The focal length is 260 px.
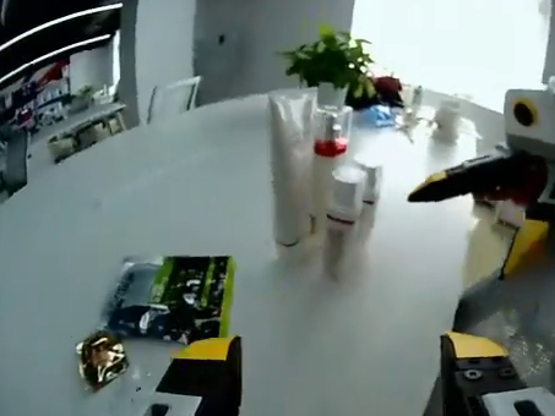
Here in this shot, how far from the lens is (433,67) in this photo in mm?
1677

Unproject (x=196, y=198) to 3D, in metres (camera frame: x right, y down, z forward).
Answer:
(-0.137, -0.017, 0.424)

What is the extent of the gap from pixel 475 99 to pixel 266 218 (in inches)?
86.58

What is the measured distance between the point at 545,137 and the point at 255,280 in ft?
1.040

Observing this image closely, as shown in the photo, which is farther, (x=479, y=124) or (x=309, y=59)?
(x=479, y=124)

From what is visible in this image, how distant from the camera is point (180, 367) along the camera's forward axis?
0.273ft

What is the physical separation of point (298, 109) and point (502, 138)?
2.231 m

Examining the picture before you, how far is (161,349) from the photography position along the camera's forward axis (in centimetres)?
20.2

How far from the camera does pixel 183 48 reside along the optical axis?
227.1cm

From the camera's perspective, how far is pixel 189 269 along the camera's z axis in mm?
287

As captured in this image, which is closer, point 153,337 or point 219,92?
point 153,337

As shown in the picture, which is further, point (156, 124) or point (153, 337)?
point (156, 124)

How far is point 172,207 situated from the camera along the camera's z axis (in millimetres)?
406

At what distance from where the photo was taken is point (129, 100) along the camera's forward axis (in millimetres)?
2243

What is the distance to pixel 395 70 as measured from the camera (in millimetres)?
1901

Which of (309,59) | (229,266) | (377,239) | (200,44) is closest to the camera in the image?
(229,266)

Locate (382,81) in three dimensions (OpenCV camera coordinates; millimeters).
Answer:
(556, -734, 1257)

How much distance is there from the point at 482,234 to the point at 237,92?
3008mm

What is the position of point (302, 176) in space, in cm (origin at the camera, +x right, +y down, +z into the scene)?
(2.2, -2.9, 23.9)

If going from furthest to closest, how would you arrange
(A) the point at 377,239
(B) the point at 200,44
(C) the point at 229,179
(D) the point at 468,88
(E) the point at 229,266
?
1. (B) the point at 200,44
2. (D) the point at 468,88
3. (C) the point at 229,179
4. (A) the point at 377,239
5. (E) the point at 229,266

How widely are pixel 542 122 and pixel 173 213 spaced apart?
18.40 inches

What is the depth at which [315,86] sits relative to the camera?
888mm

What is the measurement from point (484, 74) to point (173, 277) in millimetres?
2392
